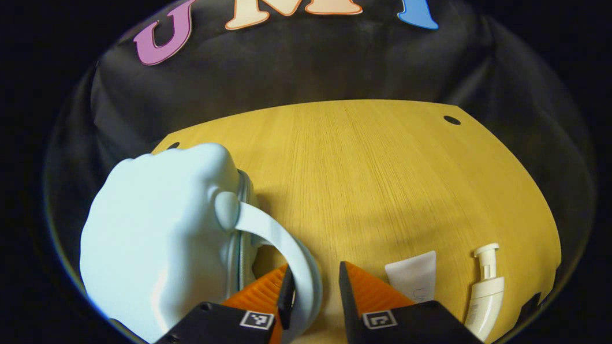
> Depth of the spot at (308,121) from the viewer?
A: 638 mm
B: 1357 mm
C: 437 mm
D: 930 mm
C
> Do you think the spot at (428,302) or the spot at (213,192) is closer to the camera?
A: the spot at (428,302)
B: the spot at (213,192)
A
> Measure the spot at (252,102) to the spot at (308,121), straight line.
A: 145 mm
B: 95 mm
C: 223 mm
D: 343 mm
C
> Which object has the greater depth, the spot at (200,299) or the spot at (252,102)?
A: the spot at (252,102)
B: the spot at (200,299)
A
